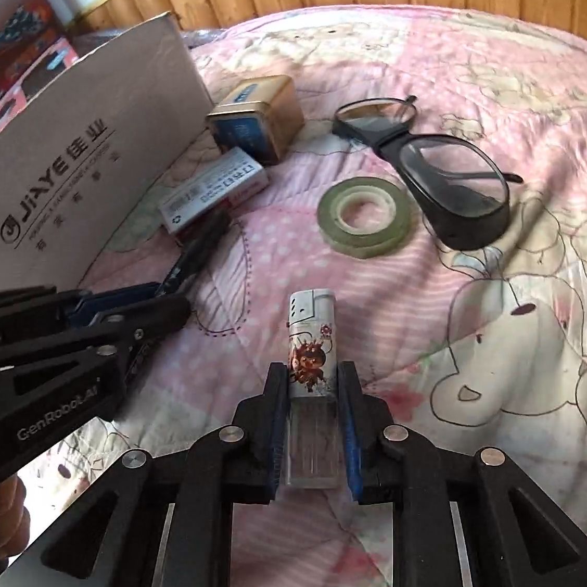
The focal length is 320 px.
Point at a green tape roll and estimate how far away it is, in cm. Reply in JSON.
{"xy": [371, 241], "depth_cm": 15.3}
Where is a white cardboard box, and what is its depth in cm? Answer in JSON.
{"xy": [51, 189], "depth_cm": 15.5}
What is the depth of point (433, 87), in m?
0.223
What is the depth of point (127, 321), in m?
0.119
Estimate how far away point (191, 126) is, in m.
0.245
